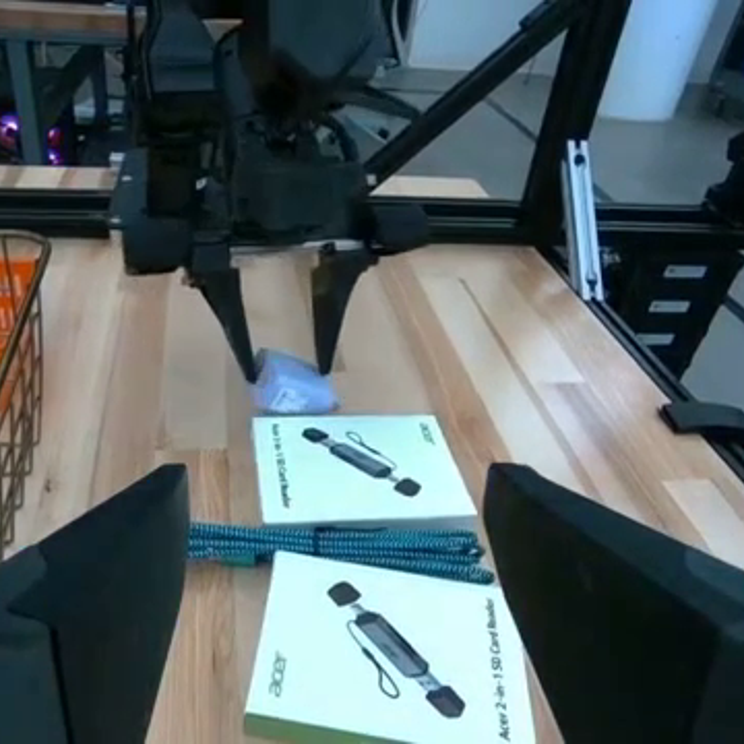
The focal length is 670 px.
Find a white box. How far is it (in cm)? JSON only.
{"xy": [346, 608], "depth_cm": 30.6}
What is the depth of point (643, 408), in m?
0.469
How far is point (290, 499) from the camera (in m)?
0.361
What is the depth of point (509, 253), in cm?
66.3
